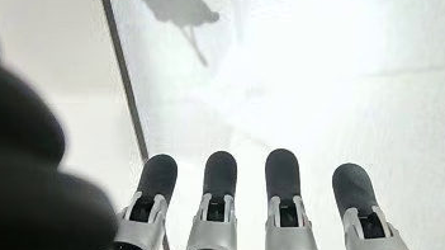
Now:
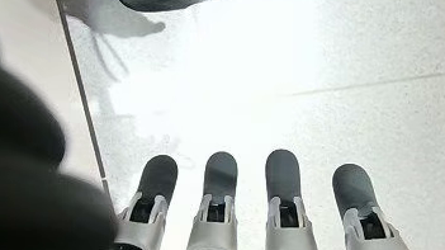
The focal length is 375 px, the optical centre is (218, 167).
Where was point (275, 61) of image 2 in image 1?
[316, 48]
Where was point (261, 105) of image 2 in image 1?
[301, 94]
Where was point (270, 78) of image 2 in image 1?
[310, 65]
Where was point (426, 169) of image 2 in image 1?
out of view
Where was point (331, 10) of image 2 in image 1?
out of view
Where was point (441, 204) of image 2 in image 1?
out of view
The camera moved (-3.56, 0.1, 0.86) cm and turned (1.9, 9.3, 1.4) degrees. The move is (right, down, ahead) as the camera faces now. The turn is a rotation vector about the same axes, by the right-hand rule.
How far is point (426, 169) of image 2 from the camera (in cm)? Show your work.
Match in image 1: out of view, so can't triangulate
Depth by eye ~ 59.6 cm
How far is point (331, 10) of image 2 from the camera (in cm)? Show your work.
Match in image 1: out of view, so can't triangulate
Depth by eye ~ 50.8 cm
